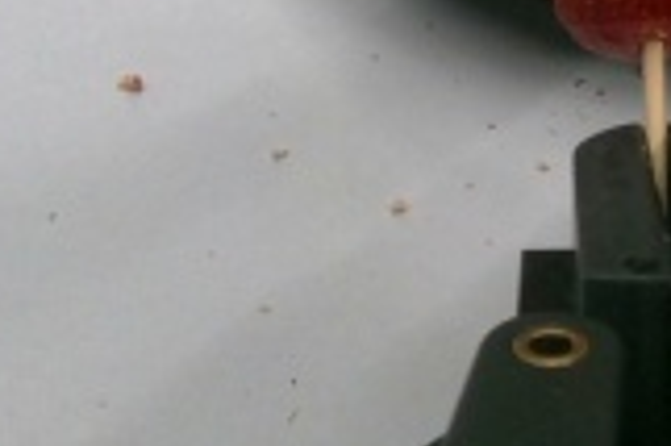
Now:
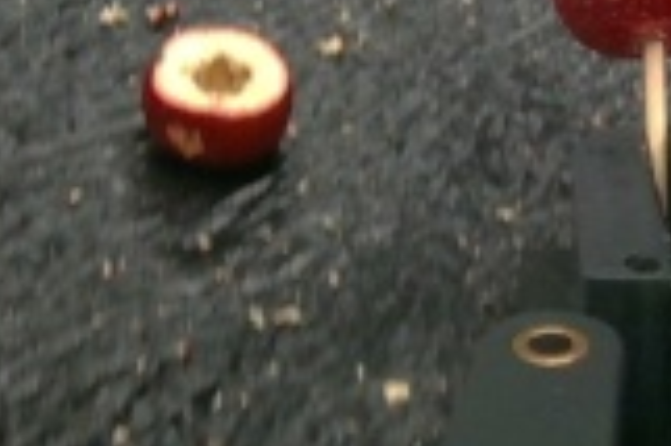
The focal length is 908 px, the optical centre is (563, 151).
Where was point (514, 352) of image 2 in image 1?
on the gripper
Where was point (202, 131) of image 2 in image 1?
out of view
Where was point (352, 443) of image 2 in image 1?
out of view
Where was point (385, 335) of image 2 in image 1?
out of view
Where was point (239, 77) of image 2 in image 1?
out of view
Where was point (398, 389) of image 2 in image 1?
out of view
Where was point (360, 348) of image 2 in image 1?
out of view
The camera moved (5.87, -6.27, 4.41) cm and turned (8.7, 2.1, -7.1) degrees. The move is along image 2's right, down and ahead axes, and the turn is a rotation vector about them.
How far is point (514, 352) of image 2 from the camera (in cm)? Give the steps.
Match in image 1: it moves with the camera, so can't triangulate
Estimated depth ≈ 7.1 cm
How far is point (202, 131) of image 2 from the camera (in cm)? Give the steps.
Match in image 1: out of view, so can't triangulate
Estimated depth ≈ 18.0 cm
